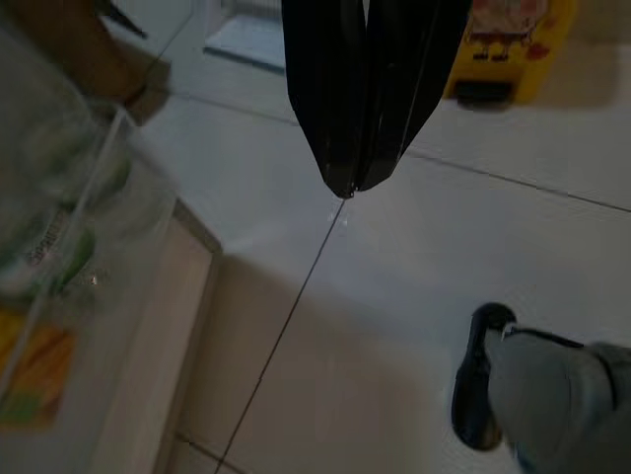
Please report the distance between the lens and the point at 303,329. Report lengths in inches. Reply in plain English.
In this image, the depth of the point at 303,329 is roughly 24.6 inches.
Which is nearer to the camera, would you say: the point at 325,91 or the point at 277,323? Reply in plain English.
Of the point at 325,91 and the point at 277,323, the one in front from the camera's view is the point at 325,91.
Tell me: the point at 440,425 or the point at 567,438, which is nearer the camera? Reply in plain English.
Of the two, the point at 440,425 and the point at 567,438, the one nearest the camera is the point at 567,438.
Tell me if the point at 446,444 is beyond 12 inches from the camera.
yep
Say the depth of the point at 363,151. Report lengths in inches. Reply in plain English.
The distance from the camera to the point at 363,151 is 3.3 inches.
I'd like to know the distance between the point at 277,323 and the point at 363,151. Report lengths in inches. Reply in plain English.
The distance from the point at 277,323 to the point at 363,151 is 22.8 inches.
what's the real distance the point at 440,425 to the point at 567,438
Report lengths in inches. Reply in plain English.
In the real scene, the point at 440,425 and the point at 567,438 are separated by 14.9 inches, point to point.
